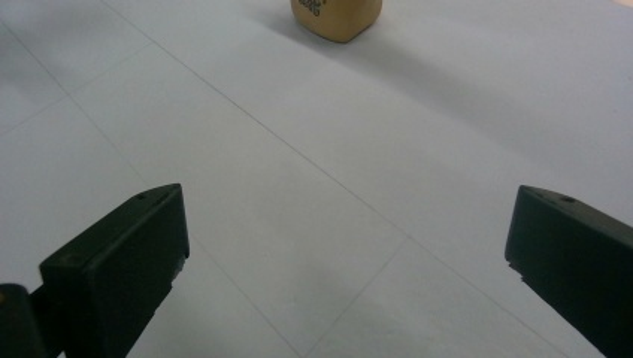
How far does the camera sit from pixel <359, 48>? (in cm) 28.8
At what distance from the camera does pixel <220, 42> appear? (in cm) 31.1
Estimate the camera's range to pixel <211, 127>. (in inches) 10.2
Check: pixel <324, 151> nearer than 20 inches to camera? Yep.
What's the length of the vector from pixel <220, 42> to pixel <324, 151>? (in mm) 166
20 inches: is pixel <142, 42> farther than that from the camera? Nope.
